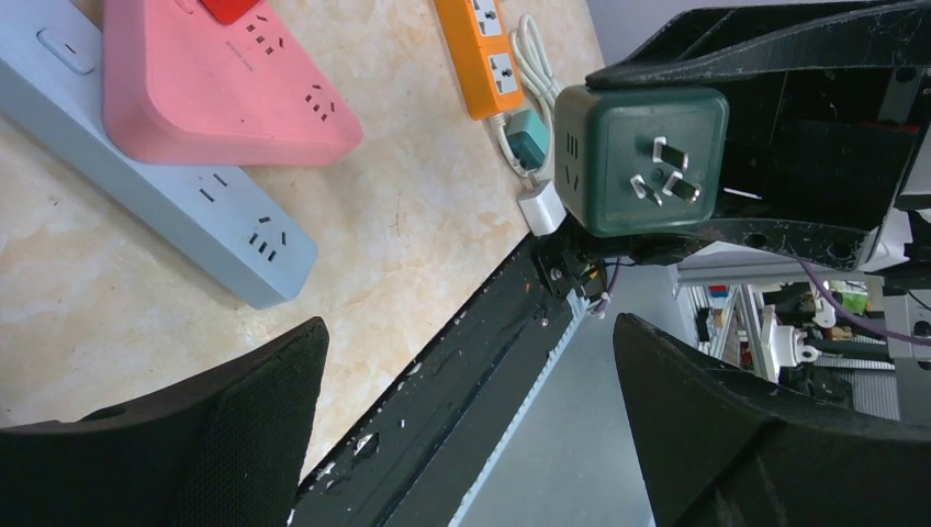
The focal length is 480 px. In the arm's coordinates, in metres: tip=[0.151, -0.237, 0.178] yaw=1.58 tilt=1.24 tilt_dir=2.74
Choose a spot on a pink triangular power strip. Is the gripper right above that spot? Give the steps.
Pink triangular power strip: at (221, 98)
Where the gripper would land: (237, 335)
Error right in the picture ≈ -0.043 m
Error up in the picture ≈ 0.099 m
Picture right, in the arm's axes = (cos(yaw), sin(yaw)) = (cos(1.58), sin(1.58)) = (-0.009, 1.000)
Picture up, in the arm's axes = (-sin(yaw), cos(yaw)) = (-1.000, -0.009)
Move = error right * picture right + error up * picture up = -0.043 * (-0.009, 1.000) + 0.099 * (-1.000, -0.009) = (-0.099, -0.044) m
New position = tip + move = (0.151, -0.237) + (-0.099, -0.044) = (0.052, -0.281) m
Length of the move = sqrt((-0.099)^2 + (-0.044)^2) = 0.108 m
Lined up (within 0.02 m)? 0.108 >= 0.02, so no
